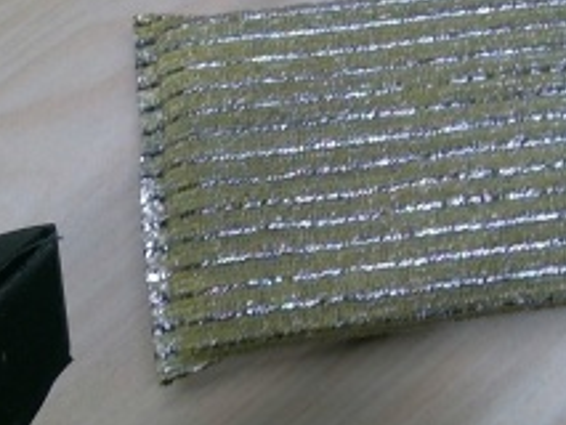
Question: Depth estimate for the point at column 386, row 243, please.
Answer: Around 14.0 cm.

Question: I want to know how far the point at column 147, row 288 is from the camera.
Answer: It's about 15.0 cm away.

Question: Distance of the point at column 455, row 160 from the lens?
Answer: Approximately 14.5 cm.

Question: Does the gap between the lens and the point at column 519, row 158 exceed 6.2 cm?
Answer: yes

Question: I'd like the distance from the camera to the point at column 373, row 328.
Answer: Maybe 13.8 cm.

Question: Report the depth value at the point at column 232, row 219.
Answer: That's 14.2 cm.

